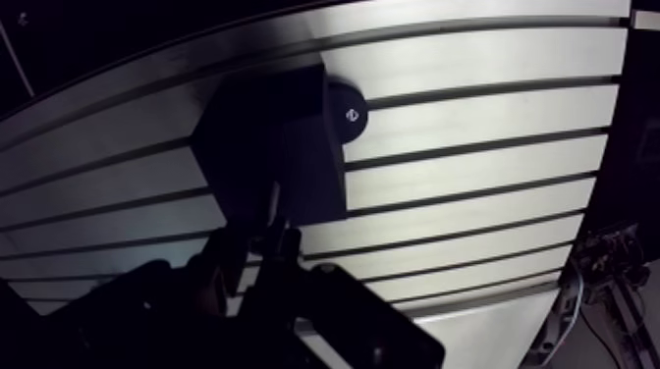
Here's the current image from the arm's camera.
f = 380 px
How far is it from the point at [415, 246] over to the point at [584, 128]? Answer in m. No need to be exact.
0.19 meters.

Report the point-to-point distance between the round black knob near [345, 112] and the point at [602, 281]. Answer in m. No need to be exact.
2.12 meters.

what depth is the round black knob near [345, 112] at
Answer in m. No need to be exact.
0.24 meters.

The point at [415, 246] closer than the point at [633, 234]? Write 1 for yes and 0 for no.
1

